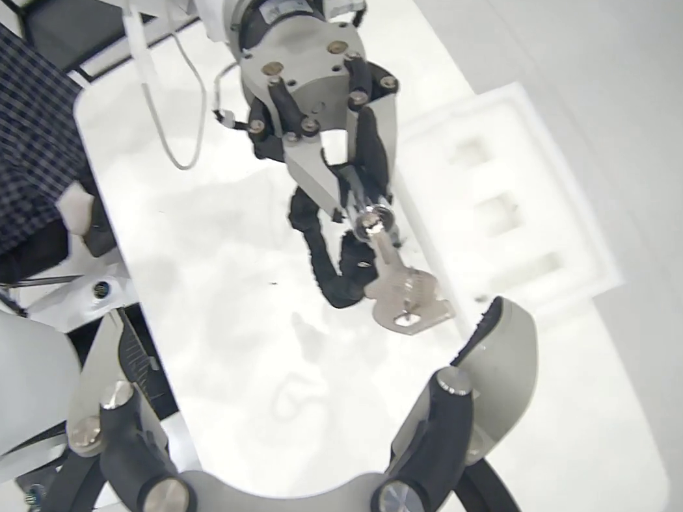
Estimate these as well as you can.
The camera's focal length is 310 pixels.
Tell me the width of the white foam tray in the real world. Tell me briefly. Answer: 20.8 centimeters
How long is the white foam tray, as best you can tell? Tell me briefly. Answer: My estimate is 31.7 centimeters.
